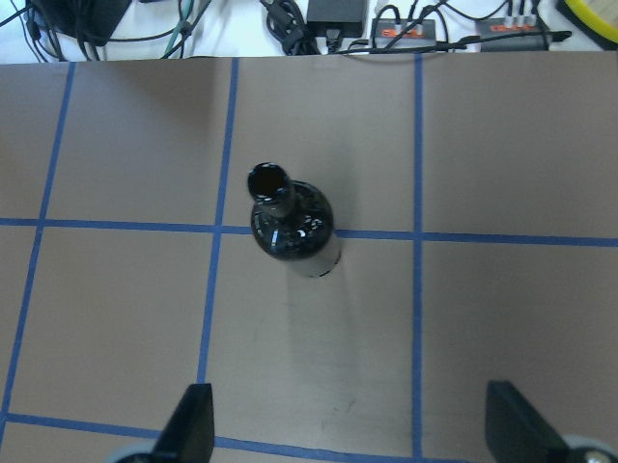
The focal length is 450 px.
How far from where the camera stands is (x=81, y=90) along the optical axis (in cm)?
62.1

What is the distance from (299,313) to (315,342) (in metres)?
0.037

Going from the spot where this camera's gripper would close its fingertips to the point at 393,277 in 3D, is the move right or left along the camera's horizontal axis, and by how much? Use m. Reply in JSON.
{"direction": "right", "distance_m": 0.080}

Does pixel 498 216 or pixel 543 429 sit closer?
pixel 543 429

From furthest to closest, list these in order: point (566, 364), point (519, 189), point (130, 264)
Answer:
point (130, 264)
point (519, 189)
point (566, 364)

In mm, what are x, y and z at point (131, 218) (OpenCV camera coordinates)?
(-231, -15, 568)

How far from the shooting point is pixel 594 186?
1.668 feet

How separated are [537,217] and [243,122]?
1.227ft

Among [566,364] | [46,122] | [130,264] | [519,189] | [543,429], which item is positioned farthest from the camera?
[46,122]

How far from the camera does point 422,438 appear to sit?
0.471m

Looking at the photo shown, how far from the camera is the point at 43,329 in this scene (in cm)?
54.8

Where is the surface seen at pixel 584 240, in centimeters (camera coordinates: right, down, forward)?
(30.3, 1.1, 49.7)

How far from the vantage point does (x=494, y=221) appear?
513 millimetres

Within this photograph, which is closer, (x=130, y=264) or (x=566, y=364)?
(x=566, y=364)

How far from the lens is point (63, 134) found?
1.997 ft

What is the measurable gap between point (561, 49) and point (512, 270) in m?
0.326

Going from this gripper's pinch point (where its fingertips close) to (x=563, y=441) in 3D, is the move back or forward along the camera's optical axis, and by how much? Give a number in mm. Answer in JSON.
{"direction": "back", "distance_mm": 48}

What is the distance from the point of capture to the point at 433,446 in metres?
0.468

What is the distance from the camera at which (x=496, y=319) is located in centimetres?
48.9

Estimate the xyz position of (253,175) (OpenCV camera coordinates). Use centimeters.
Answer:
(-3.9, -3.6, 28.9)

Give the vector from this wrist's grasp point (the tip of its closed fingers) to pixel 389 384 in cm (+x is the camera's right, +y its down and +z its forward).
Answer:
(7.1, 10.9, 32.6)

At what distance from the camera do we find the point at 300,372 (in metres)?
0.501

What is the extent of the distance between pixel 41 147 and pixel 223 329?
0.363m

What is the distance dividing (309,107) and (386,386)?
13.75 inches

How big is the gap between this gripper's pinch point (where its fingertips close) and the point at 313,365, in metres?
0.353

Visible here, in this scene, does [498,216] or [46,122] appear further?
[46,122]

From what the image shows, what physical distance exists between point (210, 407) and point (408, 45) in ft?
1.924
